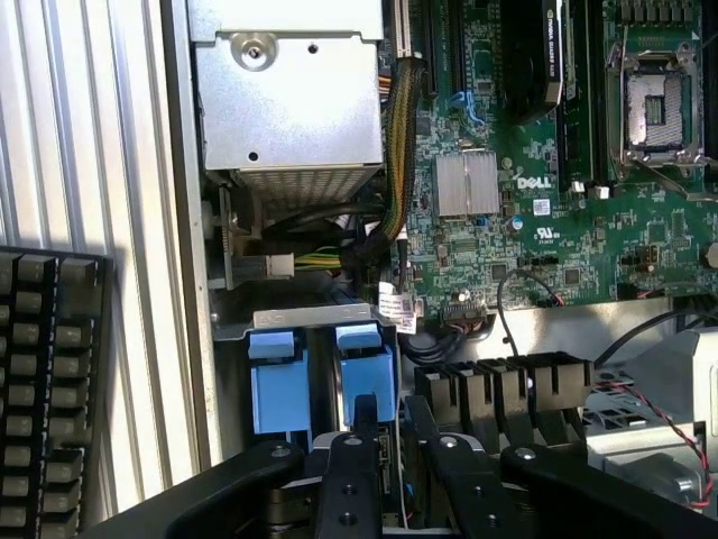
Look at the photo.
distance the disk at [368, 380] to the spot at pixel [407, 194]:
11 cm
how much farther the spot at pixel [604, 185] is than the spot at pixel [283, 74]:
16 cm
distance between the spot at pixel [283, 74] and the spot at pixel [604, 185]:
26 cm
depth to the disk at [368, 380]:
17 cm
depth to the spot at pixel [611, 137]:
33 cm
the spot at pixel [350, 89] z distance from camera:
16 cm
